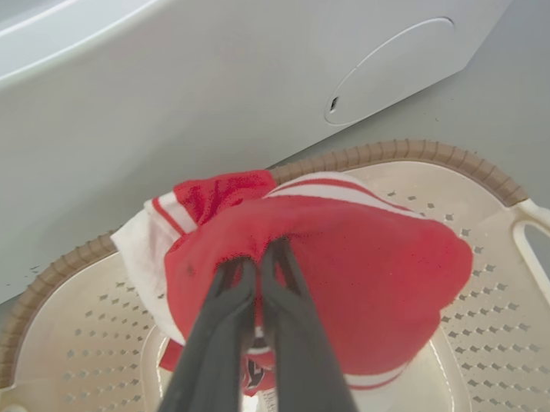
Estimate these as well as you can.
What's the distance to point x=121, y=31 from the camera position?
roughly 0.158 m
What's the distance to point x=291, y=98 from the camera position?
roughly 0.255 m
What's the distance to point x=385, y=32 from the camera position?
roughly 0.236 m
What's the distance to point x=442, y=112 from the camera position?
roughly 0.397 m
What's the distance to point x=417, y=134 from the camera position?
roughly 0.389 m
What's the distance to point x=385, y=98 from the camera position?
roughly 0.322 m
